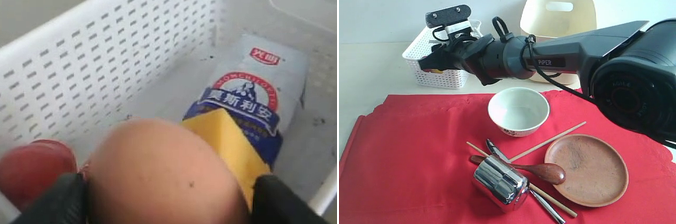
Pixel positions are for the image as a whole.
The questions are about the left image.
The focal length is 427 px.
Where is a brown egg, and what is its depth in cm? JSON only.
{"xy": [168, 200], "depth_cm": 9.9}
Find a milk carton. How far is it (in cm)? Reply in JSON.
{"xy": [261, 92], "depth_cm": 22.6}
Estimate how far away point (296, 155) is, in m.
0.26
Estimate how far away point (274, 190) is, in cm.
10.5
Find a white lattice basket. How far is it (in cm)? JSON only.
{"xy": [151, 17], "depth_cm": 25.8}
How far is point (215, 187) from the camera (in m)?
0.10
